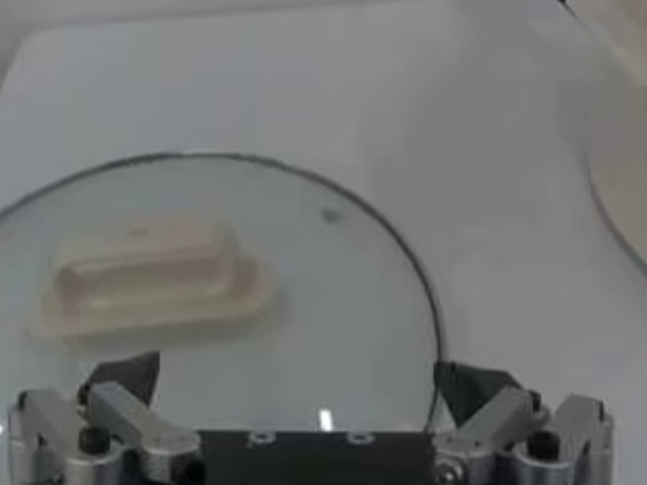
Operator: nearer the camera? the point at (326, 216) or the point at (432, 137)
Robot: The point at (326, 216)
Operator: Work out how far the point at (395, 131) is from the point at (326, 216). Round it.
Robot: 10cm
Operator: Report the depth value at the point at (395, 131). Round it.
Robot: 46cm
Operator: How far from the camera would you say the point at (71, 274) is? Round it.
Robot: 30cm
